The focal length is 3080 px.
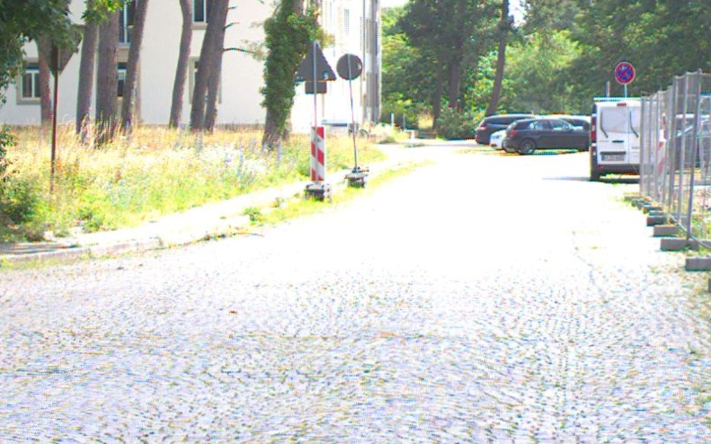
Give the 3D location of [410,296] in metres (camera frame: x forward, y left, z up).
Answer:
(25.39, -0.45, -0.61)

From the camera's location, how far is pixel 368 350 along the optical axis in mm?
19399

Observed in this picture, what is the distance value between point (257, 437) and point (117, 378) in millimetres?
3732

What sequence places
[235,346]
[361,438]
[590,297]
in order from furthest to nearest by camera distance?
1. [590,297]
2. [235,346]
3. [361,438]

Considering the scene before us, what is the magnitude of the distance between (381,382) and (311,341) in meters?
3.22

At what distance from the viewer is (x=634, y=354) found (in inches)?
783

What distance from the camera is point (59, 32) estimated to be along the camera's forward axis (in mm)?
37275

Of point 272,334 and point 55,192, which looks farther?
point 55,192

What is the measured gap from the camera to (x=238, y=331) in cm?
2118

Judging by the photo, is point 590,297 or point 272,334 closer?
point 272,334

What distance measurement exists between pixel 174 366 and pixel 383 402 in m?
2.36

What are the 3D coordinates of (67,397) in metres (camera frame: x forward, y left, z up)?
(16.08, 1.50, -0.91)

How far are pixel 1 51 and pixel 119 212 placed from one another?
14.4 feet

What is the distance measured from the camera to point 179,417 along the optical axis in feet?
49.1

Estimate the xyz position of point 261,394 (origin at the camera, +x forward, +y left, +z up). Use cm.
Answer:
(1653, 51, -91)

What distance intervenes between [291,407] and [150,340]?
4894 mm

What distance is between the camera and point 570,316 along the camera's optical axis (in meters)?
22.8

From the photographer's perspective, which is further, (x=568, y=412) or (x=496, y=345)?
(x=496, y=345)

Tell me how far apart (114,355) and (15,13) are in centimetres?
1792

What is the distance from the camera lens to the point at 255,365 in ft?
60.0

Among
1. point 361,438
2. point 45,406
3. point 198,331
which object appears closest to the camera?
point 361,438

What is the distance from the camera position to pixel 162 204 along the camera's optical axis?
1759 inches

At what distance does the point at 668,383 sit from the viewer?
18031mm
